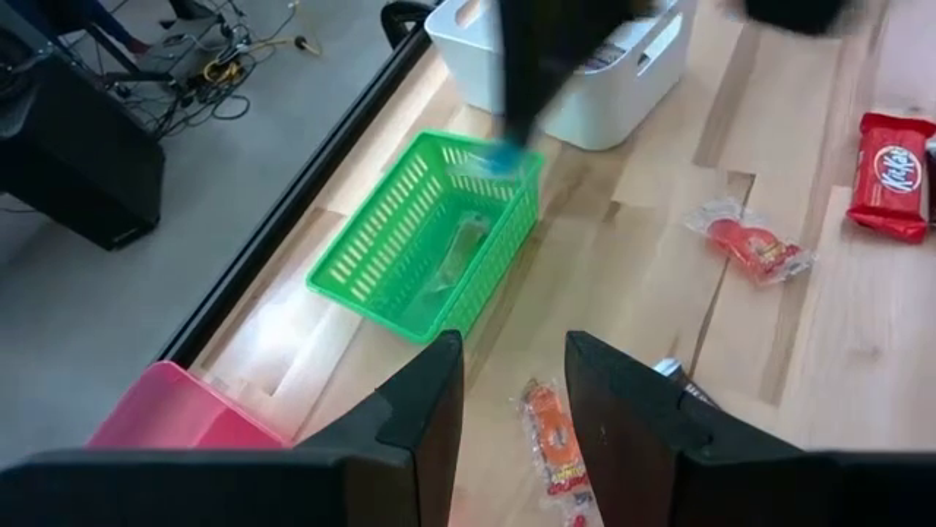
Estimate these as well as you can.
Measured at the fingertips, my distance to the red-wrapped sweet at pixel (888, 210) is 28.9 cm.
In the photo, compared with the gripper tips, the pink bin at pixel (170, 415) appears lower.
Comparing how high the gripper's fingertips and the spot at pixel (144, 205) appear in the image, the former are lower.
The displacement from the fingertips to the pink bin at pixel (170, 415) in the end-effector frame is 22.4 cm left, 15.6 cm down and 17.9 cm forward.
